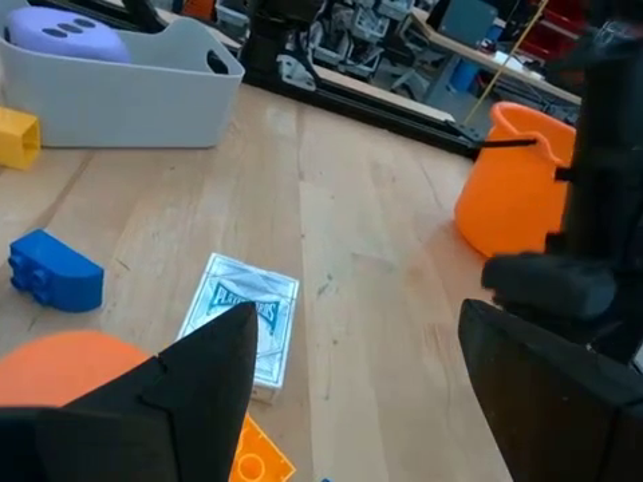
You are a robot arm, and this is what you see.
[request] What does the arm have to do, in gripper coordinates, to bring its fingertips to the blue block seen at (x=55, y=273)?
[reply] left: 6.0 in, down: 1.7 in, forward: 4.6 in
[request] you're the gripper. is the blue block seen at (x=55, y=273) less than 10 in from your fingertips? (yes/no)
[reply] yes
